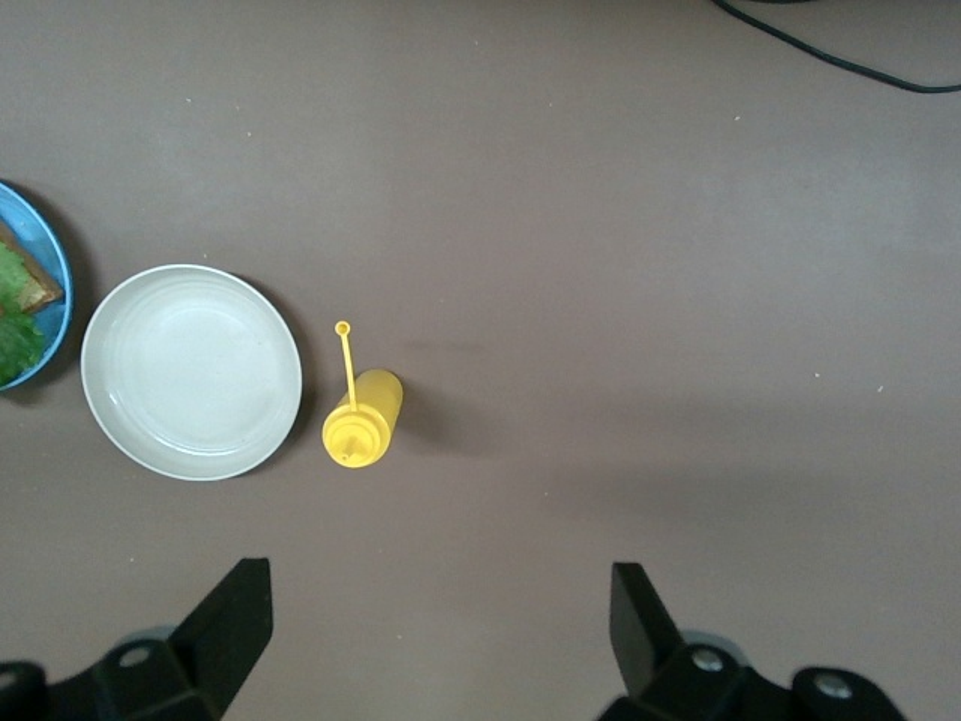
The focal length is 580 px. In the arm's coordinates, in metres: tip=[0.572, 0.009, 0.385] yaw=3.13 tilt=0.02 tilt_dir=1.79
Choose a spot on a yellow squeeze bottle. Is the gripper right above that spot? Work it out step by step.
Yellow squeeze bottle: at (358, 427)
Spot straight below the gripper: (466, 370)
Offset right in the picture ≈ -0.075 m
Offset up in the picture ≈ -0.019 m
Picture right, in the arm's axes = (cos(yaw), sin(yaw)) = (cos(3.13), sin(3.13)) = (-1.000, 0.012)
Picture up, in the arm's axes = (-sin(yaw), cos(yaw)) = (-0.012, -1.000)
Move = offset right × picture right + offset up × picture up = -0.075 × (-1.000, 0.012) + (-0.019) × (-0.012, -1.000) = (0.075, 0.018) m
New position = tip + move = (0.572, 0.009) + (0.075, 0.018) = (0.647, 0.027) m
Distance to move = √(0.075² + 0.018²) = 0.077 m
Lined up (within 0.02 m)? 0.077 ≥ 0.02, so no
